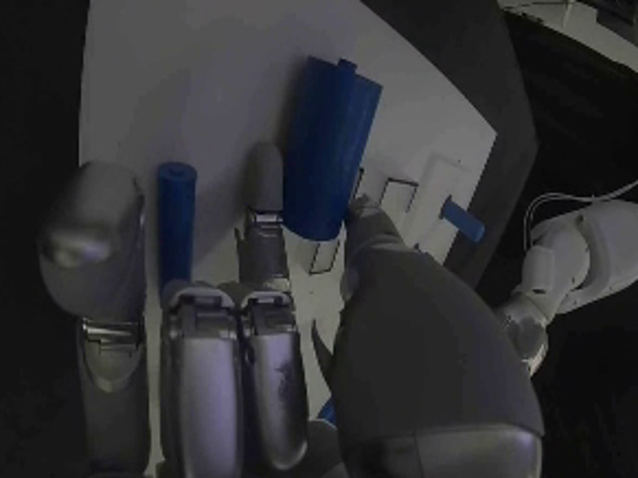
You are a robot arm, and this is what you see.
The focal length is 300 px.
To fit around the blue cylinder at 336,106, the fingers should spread 1.2 inches.
